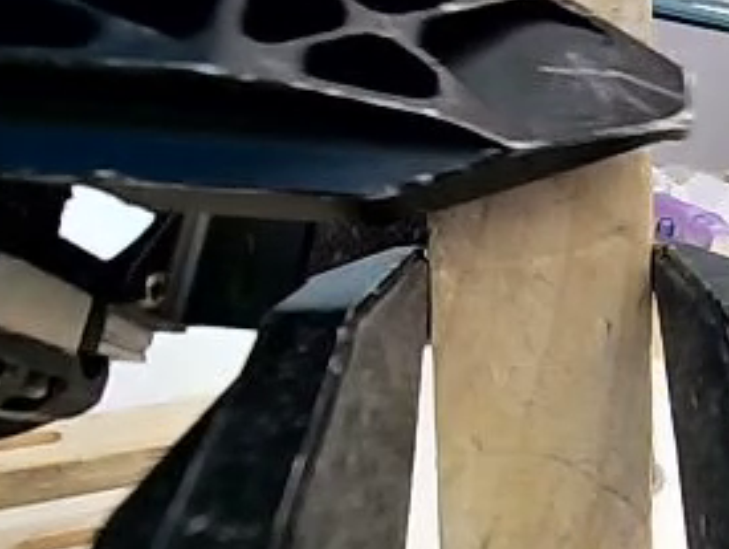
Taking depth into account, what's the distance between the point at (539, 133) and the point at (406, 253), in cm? 2.7 centimeters
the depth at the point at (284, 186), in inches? 3.0 inches
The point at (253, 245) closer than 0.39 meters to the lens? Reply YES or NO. YES
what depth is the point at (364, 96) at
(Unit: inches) 3.0 inches
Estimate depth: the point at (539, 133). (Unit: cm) 7.9 centimeters
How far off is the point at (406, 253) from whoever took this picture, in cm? 10.0 centimeters
